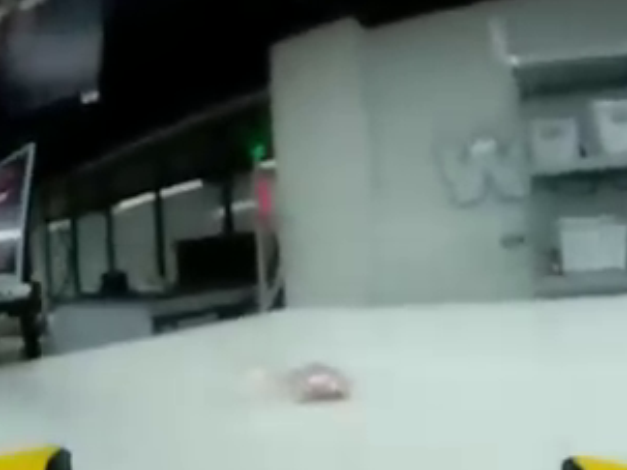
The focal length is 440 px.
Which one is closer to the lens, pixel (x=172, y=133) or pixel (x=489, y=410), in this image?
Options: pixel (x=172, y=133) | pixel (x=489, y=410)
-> pixel (x=489, y=410)
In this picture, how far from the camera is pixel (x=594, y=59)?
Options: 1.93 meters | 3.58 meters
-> 1.93 meters
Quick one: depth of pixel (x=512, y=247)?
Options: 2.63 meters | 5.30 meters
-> 2.63 meters
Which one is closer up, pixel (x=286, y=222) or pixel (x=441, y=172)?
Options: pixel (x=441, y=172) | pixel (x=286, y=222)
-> pixel (x=441, y=172)
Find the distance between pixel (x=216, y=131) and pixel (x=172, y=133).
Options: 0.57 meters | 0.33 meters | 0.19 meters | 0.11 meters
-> 0.57 meters
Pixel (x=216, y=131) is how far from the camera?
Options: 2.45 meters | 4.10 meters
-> 4.10 meters
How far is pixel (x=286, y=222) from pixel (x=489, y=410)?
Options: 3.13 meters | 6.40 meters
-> 3.13 meters
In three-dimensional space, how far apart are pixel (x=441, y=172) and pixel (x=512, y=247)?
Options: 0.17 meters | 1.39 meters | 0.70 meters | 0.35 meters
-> 0.70 meters
